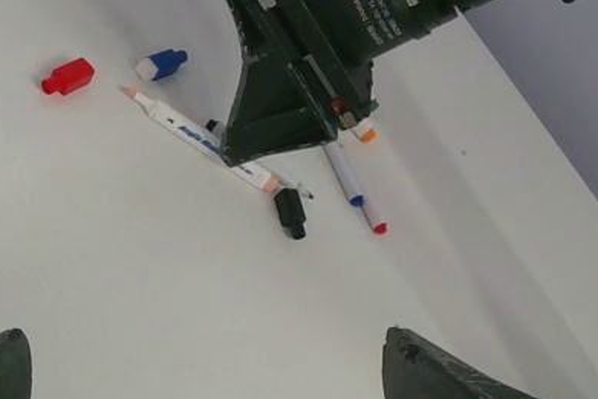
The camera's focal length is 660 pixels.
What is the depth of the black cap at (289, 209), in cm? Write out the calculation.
Real span ≈ 3.3 cm
Edges: (284, 190), (298, 239)
Span in pixels = sqrt((298 - 284)^2 + (239 - 190)^2) = 51 px
Depth = focal length * real span / span in pixels = 660 * 3.3 / 51 = 42.7 cm
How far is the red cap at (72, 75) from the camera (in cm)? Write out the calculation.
Real span ≈ 3.5 cm
Edges: (41, 90), (93, 66)
Span in pixels = sqrt((93 - 41)^2 + (90 - 66)^2) = 57 px
Depth = focal length * real span / span in pixels = 660 * 3.5 / 57 = 40.5 cm
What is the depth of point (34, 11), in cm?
40.9
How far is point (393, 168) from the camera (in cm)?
51.4
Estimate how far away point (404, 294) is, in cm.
44.6
